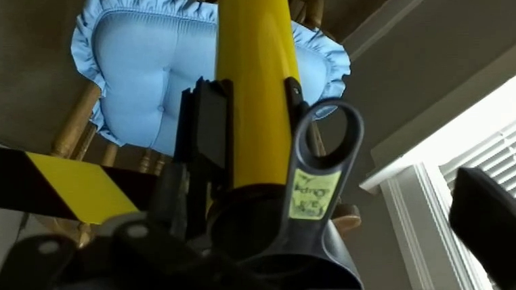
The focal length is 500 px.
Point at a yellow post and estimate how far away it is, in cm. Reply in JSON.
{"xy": [256, 64], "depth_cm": 33.2}
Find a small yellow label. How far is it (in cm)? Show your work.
Pixel: (314, 189)
Endpoints: (293, 192), (331, 197)
Size in the image = √((331 − 293)² + (197 − 192)²) = 38 px
True size ≈ 1.5 cm
Depth = focal length × true size / size in the image = 500 × 1.5 / 38 = 19.7 cm
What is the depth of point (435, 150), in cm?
96.6
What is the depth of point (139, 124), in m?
1.032
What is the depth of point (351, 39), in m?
1.371
